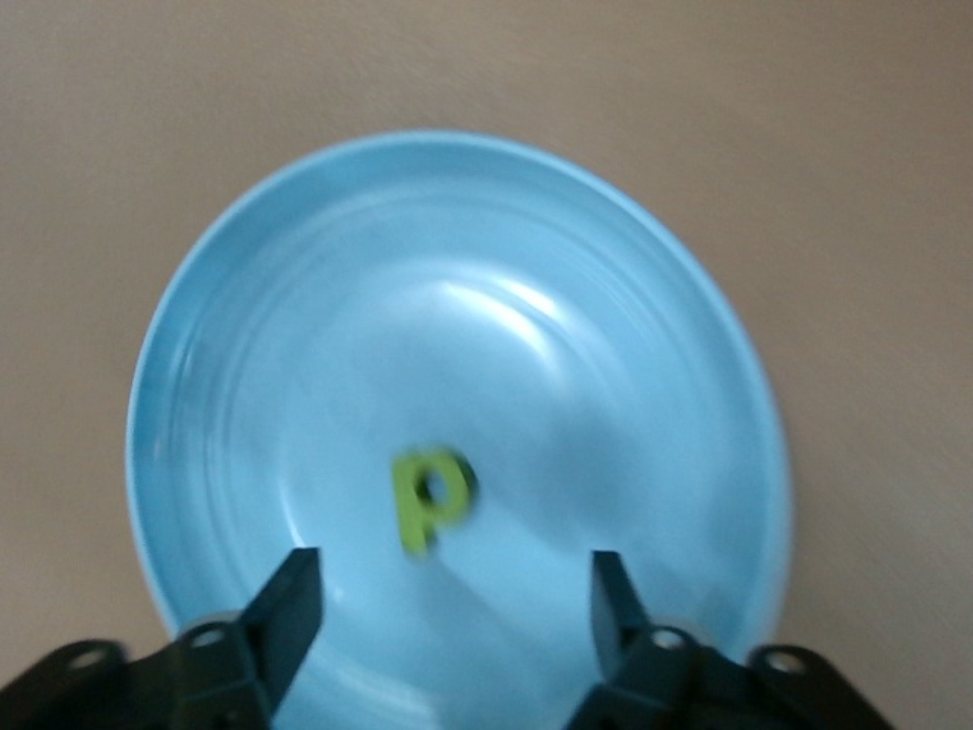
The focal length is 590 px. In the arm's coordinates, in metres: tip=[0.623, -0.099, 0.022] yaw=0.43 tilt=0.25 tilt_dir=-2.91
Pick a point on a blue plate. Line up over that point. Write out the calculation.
Blue plate: at (417, 289)
Spot straight below the gripper: (476, 565)
Error right in the picture ~ -0.018 m
Error up in the picture ~ 0.088 m
Picture right, in the arm's axes = (cos(yaw), sin(yaw)) = (cos(0.43), sin(0.43)) = (0.909, 0.417)
Picture up, in the arm's axes = (-sin(yaw), cos(yaw)) = (-0.417, 0.909)
Move = error right * picture right + error up * picture up = -0.018 * (0.909, 0.417) + 0.088 * (-0.417, 0.909) = (-0.053, 0.072) m
Target = tip + move = (0.623, -0.099) + (-0.053, 0.072) = (0.570, -0.027) m
Distance to move = sqrt((-0.053)**2 + 0.072**2) = 0.089 m
Already lined up (within 0.02 m)? 0.089 >= 0.02, so no
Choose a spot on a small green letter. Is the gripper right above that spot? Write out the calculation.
Small green letter: at (423, 510)
Spot straight below the gripper: (476, 565)
Error right in the picture ~ -0.017 m
Error up in the picture ~ 0.019 m
Picture right, in the arm's axes = (cos(yaw), sin(yaw)) = (cos(0.43), sin(0.43)) = (0.909, 0.417)
Picture up, in the arm's axes = (-sin(yaw), cos(yaw)) = (-0.417, 0.909)
Move = error right * picture right + error up * picture up = -0.017 * (0.909, 0.417) + 0.019 * (-0.417, 0.909) = (-0.023, 0.010) m
Target = tip + move = (0.623, -0.099) + (-0.023, 0.010) = (0.600, -0.089) m
Distance to move = sqrt((-0.023)**2 + 0.010**2) = 0.025 m
Lined up (within 0.02 m)? 0.025 >= 0.02, so no
